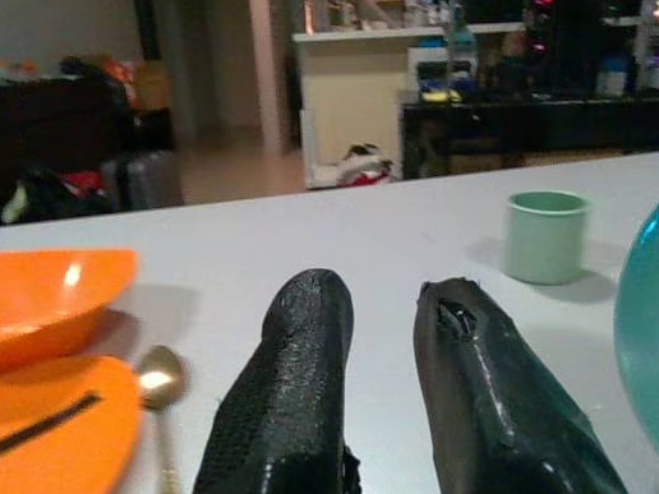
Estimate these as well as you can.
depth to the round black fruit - not found
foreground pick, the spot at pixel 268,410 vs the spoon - the spot at pixel 268,410
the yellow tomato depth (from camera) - no yellow tomato in view
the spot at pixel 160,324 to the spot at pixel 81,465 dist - 7.0 inches
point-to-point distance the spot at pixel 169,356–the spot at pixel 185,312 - 4.3 inches
